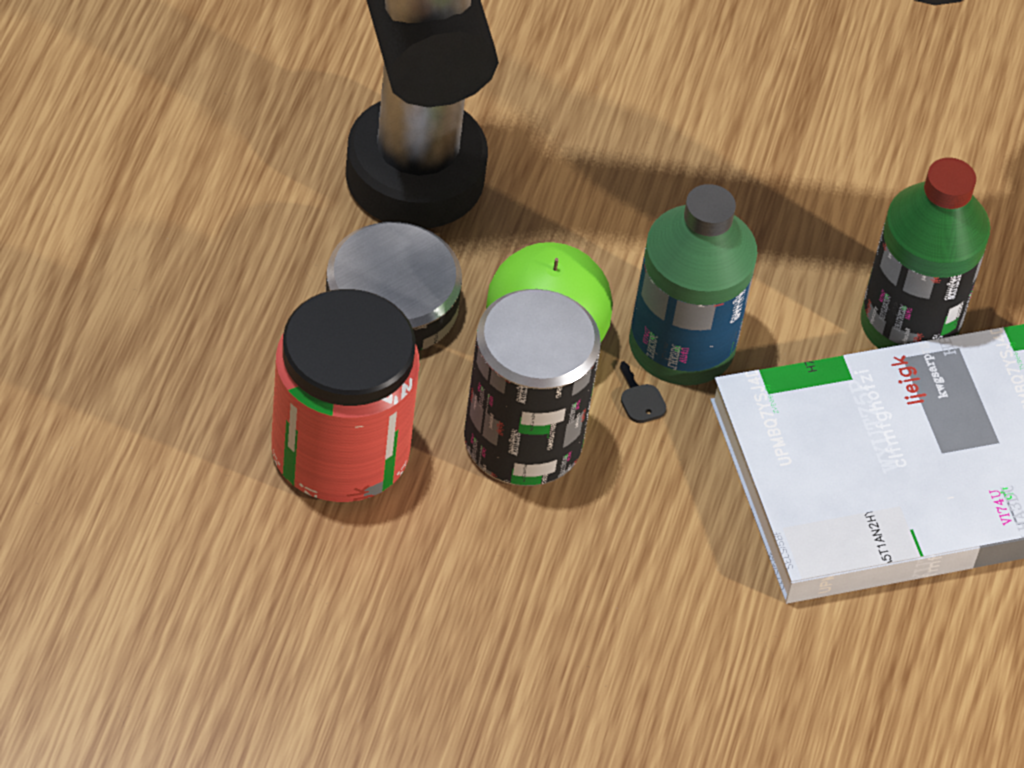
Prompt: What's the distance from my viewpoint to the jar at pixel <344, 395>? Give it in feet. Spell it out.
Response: Seven feet

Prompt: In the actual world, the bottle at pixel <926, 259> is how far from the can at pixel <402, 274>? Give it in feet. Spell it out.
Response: One foot

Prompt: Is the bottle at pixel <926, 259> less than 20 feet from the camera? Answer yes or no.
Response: Yes

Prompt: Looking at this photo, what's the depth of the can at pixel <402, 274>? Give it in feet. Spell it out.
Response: Seven feet

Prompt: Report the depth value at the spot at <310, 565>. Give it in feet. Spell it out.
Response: Seven feet

